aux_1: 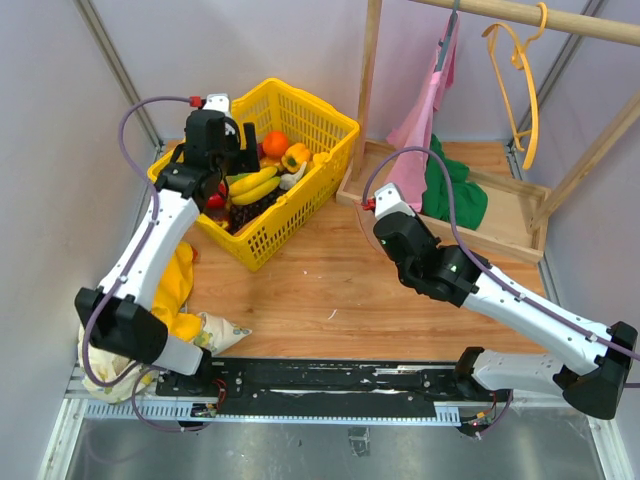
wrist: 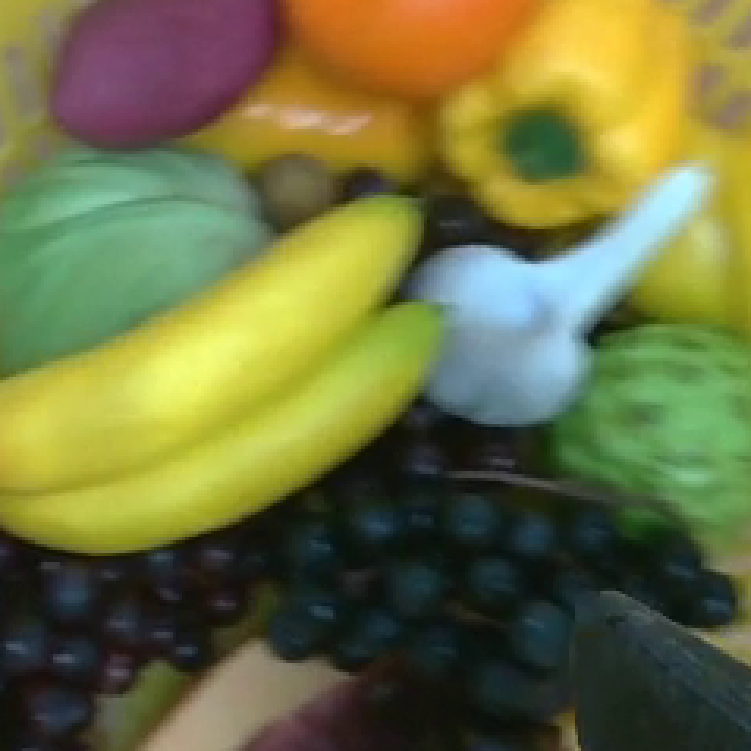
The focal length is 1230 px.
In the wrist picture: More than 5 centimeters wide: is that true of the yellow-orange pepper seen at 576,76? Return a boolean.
True
